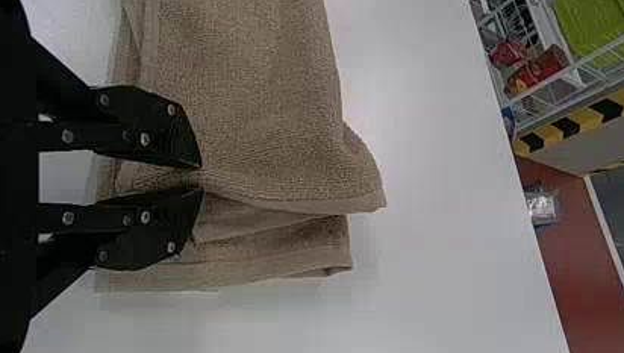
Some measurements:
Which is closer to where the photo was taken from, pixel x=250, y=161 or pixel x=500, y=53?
Pixel x=250, y=161.
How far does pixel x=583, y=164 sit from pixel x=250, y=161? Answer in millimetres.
2699mm.
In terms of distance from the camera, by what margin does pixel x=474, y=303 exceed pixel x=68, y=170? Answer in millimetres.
113mm.
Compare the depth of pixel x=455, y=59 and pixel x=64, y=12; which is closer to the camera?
Pixel x=64, y=12.
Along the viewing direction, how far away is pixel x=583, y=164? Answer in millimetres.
2172mm.
